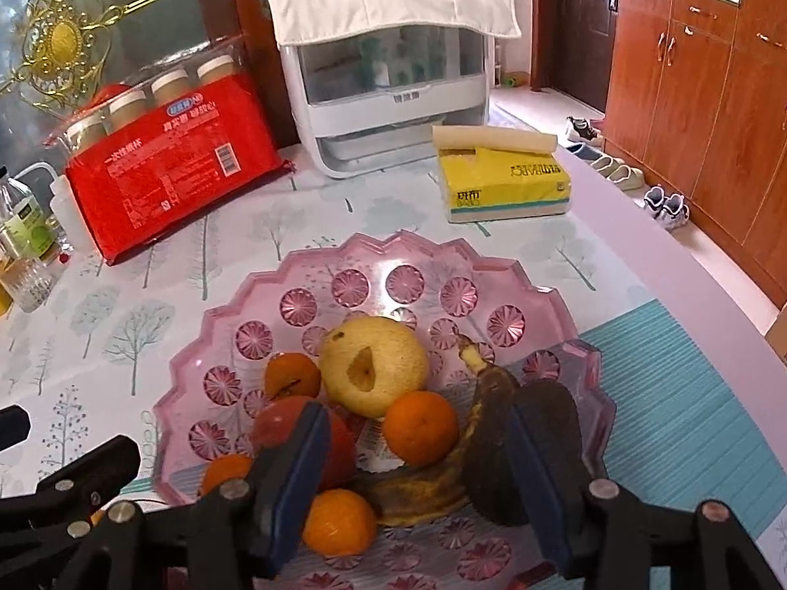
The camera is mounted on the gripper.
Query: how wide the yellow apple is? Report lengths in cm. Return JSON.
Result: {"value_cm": 6.7}
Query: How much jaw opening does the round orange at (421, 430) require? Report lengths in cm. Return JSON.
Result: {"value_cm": 4.4}
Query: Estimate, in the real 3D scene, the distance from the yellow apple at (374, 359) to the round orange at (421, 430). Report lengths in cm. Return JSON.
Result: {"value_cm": 5.4}
